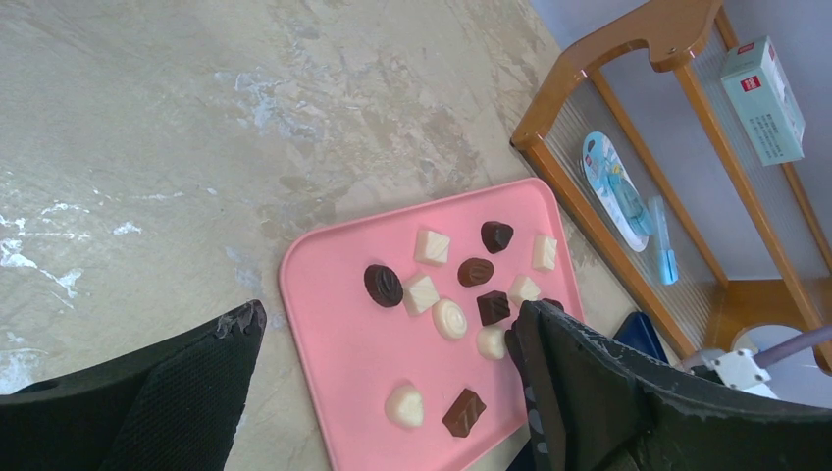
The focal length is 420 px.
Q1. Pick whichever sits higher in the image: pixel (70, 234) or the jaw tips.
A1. Pixel (70, 234)

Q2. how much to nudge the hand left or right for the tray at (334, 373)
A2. Left: 55mm

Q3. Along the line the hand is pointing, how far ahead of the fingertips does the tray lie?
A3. 51mm

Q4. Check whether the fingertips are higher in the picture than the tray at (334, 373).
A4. Yes

